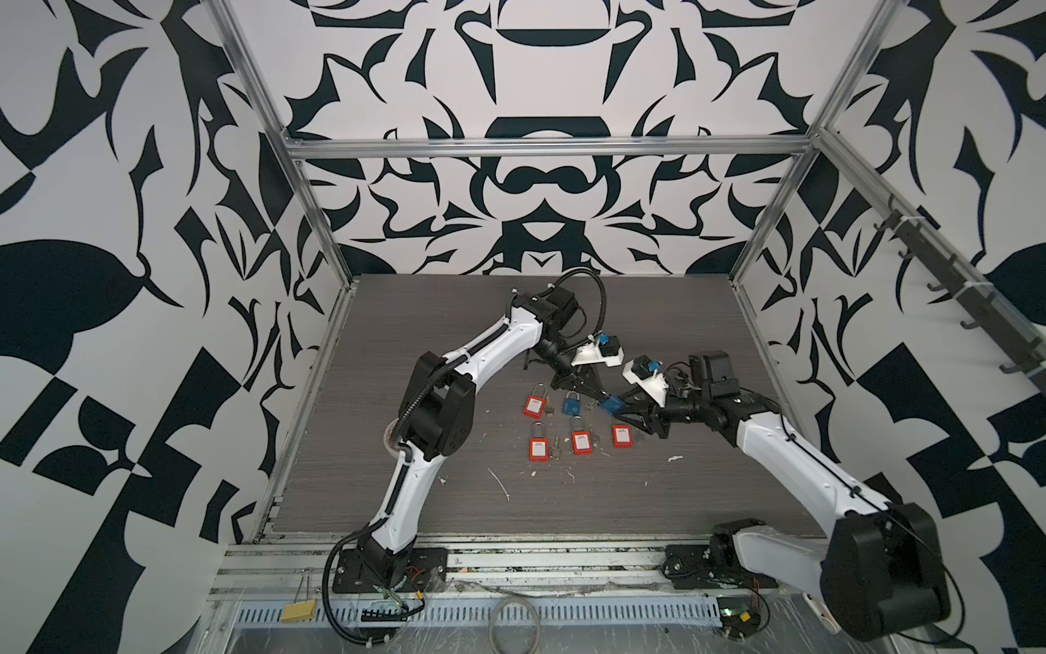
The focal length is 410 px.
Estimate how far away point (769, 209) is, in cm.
109.9
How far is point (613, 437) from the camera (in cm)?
91.3
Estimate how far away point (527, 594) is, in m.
0.742
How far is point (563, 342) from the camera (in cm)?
78.0
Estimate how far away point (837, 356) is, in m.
0.890
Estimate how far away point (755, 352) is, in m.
1.094
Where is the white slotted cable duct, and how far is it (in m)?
(346, 612), 0.714 m
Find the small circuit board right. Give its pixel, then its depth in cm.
(739, 617), 71.3 cm
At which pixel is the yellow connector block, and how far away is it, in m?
(304, 608), 0.717 m
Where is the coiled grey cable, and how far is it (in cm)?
(491, 616), 69.8 cm
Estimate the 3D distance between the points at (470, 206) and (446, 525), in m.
0.767
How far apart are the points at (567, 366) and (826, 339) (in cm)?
61.5
